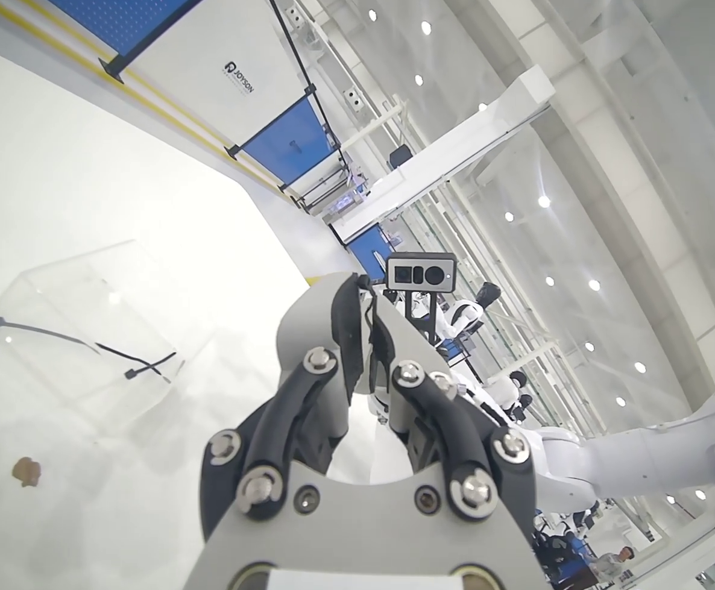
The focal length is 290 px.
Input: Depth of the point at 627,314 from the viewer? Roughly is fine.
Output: 13 feet
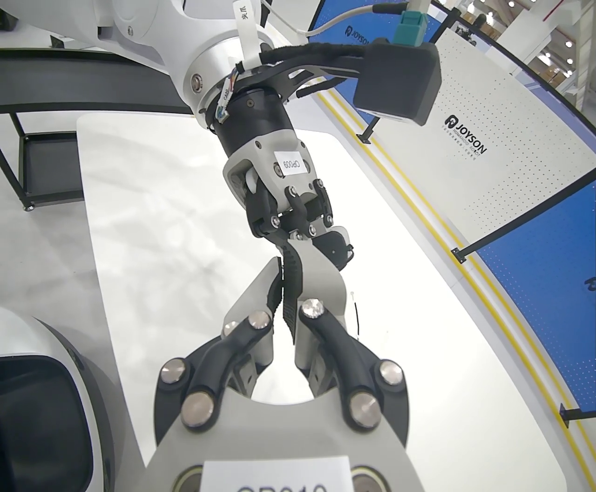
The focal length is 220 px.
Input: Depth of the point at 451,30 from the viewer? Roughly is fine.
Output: 4 feet
